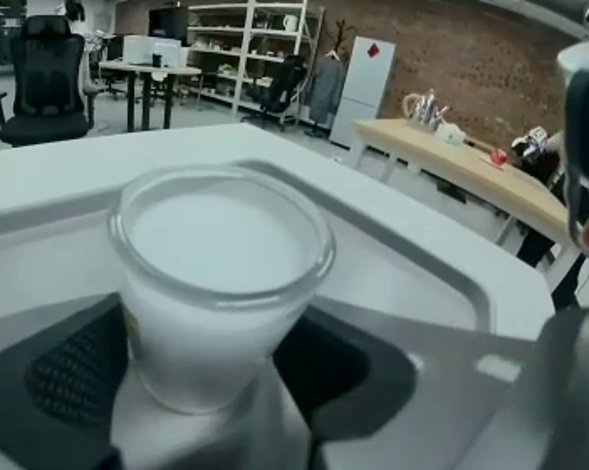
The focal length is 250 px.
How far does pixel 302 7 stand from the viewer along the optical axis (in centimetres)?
211.0

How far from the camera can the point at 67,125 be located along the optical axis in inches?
28.60

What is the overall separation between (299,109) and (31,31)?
115.37 inches

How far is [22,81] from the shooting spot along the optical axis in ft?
1.891

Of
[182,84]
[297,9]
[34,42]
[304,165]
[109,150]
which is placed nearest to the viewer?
[109,150]

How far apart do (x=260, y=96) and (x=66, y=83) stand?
207.3cm

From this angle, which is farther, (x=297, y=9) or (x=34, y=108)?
(x=297, y=9)

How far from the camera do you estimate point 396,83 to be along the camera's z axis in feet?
8.552

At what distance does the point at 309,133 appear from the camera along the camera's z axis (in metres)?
2.970

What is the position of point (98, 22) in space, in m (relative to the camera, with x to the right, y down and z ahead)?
(-3.374, -3.859, 2.596)

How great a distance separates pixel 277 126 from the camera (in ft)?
9.573

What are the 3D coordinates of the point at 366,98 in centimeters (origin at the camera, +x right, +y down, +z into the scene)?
(79.8, -131.8, 239.5)

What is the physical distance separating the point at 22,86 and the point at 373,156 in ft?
10.072

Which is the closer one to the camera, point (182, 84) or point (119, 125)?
point (119, 125)

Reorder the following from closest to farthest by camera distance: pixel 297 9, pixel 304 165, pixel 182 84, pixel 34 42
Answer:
pixel 304 165 < pixel 34 42 < pixel 297 9 < pixel 182 84

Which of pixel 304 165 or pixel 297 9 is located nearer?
pixel 304 165

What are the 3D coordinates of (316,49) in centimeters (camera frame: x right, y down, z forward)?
(41.5, -223.6, 269.8)

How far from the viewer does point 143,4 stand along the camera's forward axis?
2.821m

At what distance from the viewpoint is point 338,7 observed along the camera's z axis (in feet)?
7.808

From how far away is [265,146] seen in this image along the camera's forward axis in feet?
0.997

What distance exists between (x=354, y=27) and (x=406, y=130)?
8.213 feet

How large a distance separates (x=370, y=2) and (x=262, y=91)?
5.509 ft

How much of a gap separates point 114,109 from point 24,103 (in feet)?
5.201
